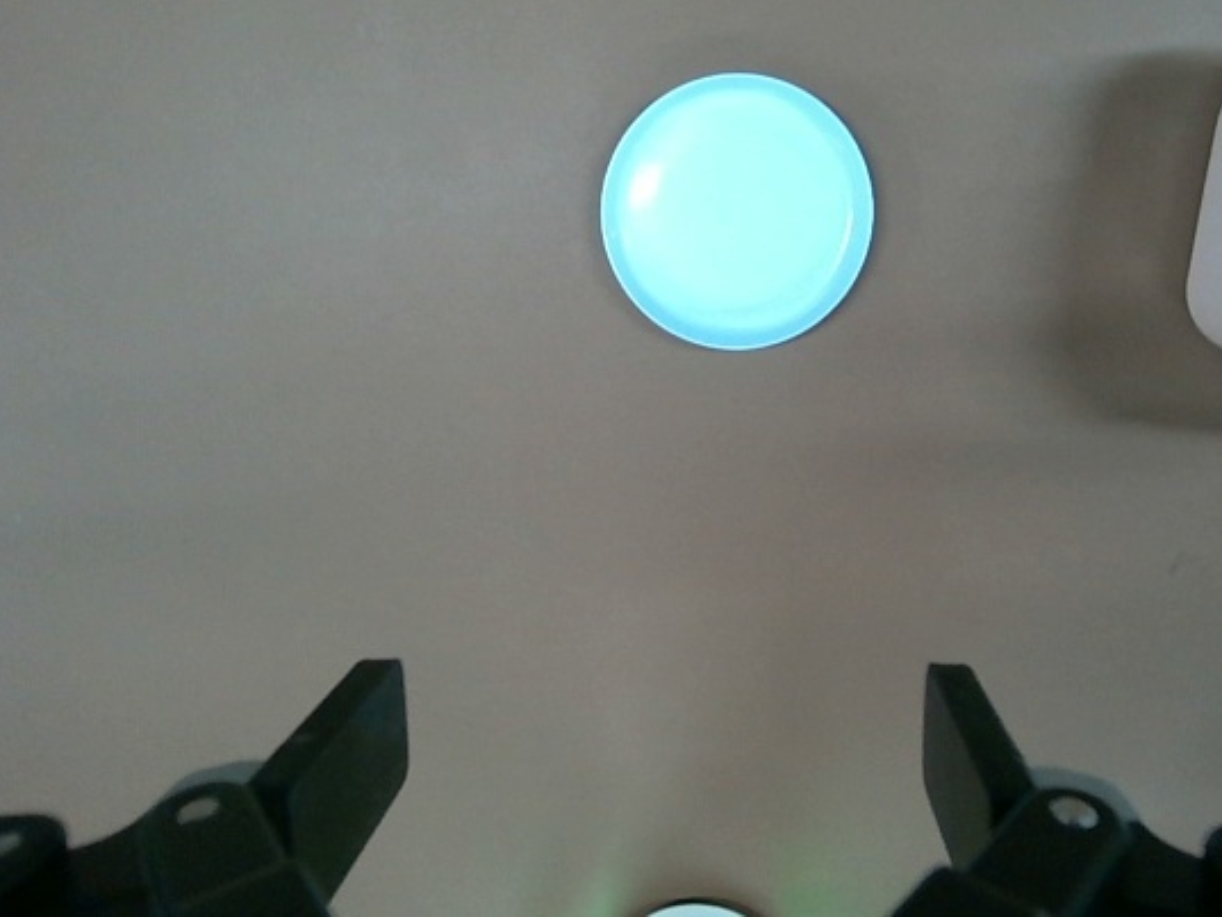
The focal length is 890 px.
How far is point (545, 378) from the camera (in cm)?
64.4
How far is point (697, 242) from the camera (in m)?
0.615
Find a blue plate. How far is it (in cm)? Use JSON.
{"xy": [740, 194], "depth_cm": 60.9}
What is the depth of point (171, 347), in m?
0.651
